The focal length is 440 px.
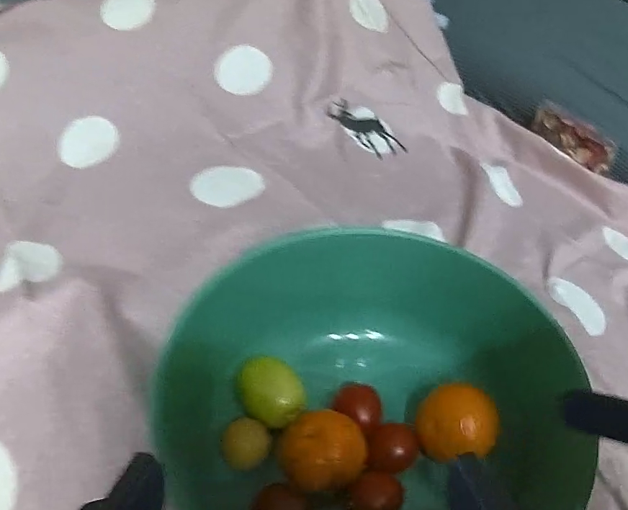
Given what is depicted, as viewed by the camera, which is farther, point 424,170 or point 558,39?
point 558,39

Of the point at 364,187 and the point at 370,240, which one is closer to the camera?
the point at 370,240

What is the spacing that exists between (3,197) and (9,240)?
7.7cm

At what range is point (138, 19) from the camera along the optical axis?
0.480m

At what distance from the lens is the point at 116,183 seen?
415 millimetres

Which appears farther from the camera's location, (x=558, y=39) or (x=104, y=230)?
(x=558, y=39)

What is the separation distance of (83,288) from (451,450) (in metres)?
0.253

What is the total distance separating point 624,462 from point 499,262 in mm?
206

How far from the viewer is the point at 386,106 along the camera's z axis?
0.545 meters

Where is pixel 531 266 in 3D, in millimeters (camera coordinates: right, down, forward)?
(208, 4, 390)

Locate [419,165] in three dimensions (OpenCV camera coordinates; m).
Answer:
(0.122, -0.107, 0.502)

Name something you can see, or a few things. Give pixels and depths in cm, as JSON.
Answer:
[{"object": "green bowl", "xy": [369, 279], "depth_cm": 26.7}, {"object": "patterned packet", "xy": [575, 139], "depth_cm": 51.7}]

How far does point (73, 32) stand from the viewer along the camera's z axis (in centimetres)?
45.0

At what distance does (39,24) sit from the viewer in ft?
1.411

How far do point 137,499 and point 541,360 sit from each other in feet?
0.702

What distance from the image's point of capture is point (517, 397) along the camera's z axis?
230 millimetres

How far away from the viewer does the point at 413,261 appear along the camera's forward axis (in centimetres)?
25.9

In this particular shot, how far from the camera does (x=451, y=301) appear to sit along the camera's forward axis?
25.8cm
